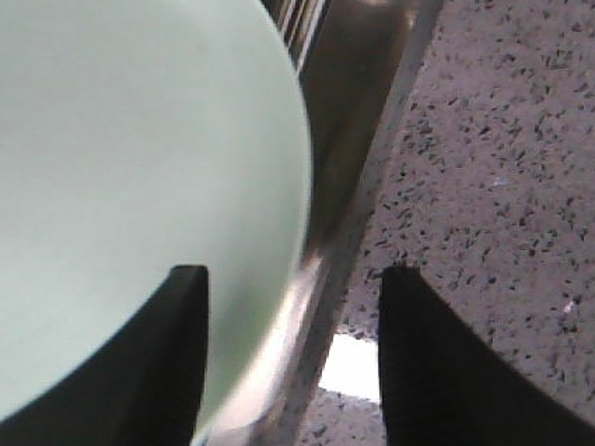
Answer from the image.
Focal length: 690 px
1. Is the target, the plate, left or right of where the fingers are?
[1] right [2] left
2
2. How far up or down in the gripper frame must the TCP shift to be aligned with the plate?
0.012 m up
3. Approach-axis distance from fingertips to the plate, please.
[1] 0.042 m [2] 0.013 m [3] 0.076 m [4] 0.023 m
3
